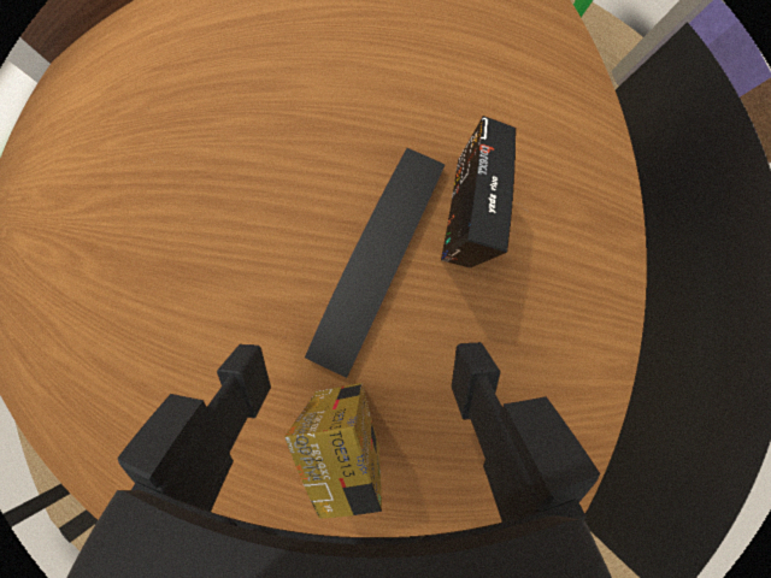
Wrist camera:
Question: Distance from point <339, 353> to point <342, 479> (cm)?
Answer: 7.2

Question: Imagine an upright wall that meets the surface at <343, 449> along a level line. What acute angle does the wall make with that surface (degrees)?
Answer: 90

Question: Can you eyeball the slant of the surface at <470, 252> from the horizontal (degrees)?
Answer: 90

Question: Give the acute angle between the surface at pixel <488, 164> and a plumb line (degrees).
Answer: 90

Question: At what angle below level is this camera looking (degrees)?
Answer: 86

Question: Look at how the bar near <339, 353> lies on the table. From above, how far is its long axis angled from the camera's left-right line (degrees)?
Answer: 65

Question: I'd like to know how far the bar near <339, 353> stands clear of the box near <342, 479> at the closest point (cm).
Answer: 0.6

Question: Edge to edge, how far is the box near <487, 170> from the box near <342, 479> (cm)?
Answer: 8.6

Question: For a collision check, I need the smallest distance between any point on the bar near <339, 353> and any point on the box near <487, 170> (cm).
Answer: 0.9

